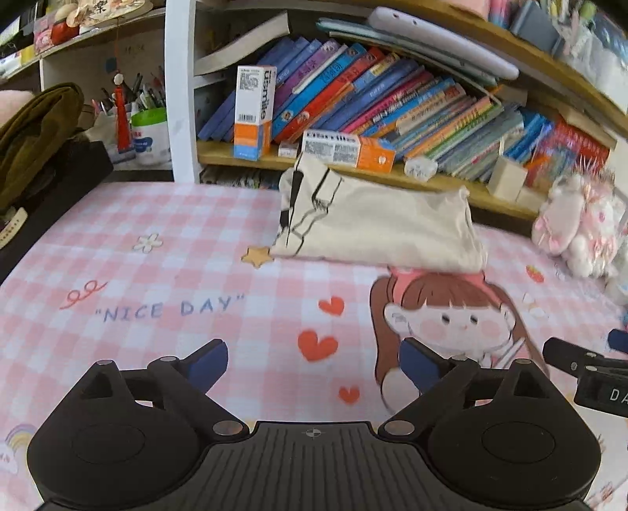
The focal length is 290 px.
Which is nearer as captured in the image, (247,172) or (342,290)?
(342,290)

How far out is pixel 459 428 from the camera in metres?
0.05

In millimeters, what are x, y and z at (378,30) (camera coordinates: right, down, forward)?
(91, -340, 301)

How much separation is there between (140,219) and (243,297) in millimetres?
210

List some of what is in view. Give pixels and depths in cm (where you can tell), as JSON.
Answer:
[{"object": "pink checked table mat", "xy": [130, 220], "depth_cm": 34.0}, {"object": "wooden shelf", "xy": [230, 160], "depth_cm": 42.0}, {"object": "folded cream garment", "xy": [377, 228], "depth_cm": 30.9}, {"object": "pink plush rabbit", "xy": [577, 224]}, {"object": "upright toothpaste box", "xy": [253, 112], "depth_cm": 36.1}, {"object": "slanted books", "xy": [393, 98], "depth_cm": 39.3}]

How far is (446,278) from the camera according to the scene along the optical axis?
321 mm

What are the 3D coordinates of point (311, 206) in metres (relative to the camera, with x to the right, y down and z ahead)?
(-0.004, -0.071, 0.313)

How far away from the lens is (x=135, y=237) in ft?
1.03

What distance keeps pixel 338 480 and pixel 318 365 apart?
0.18 meters

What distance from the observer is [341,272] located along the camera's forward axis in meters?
0.31

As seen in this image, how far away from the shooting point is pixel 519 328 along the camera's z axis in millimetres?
271

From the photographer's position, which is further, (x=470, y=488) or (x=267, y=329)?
(x=267, y=329)

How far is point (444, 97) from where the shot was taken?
39.5 cm

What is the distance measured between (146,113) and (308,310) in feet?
1.57

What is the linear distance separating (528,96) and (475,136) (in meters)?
0.21

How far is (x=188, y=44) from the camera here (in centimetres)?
28.1

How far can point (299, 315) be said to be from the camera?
0.26 meters
